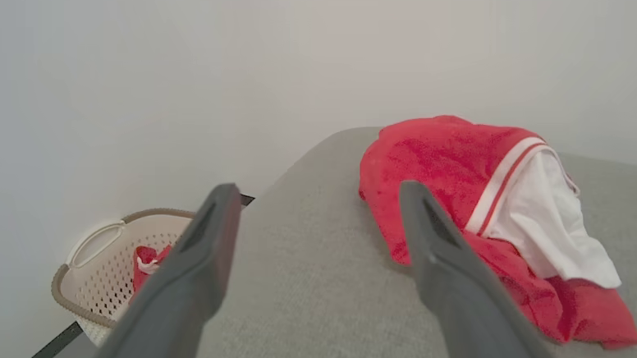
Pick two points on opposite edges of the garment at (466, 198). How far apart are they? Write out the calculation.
Physical span ~ 20.6 cm
Edges: (367, 148), (618, 274)
Span in pixels = sqrt((618 - 367)**2 + (274 - 148)**2) = 281 px
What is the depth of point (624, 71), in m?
0.57
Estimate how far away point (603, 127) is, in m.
0.61
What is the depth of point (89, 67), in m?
0.64
